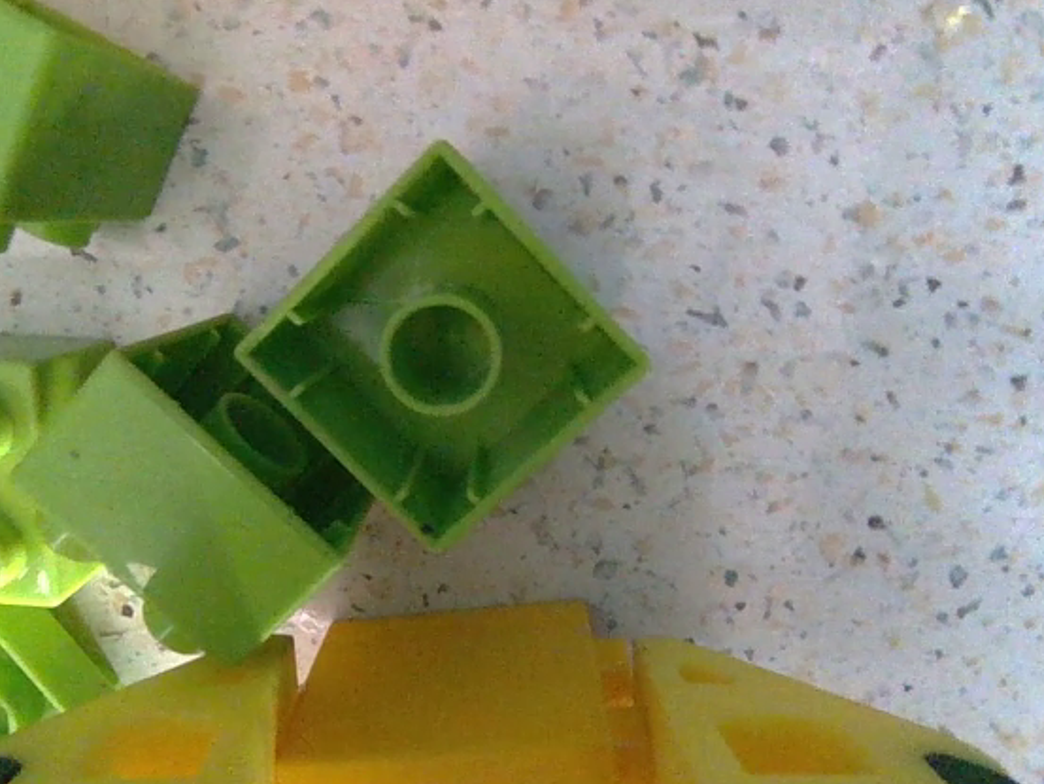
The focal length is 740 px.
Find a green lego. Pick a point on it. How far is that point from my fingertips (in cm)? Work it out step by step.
Where the fingertips would meet: at (466, 678), depth ≈ 9.3 cm
Green lego: at (442, 354), depth ≈ 9.2 cm
Forward = object depth - fingertip depth = 9.2 - 9.3 = -0.1 cm
Right of the fingertips ≈ -0.3 cm
Down from the fingertips ≈ -4.1 cm
Total distance = √(forward² + right² + down²) = √((-0.1)² + (-0.3)² + (-4.1)²) = 4.1 cm
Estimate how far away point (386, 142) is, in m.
0.095
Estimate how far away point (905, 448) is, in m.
0.100
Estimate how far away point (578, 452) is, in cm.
10.3
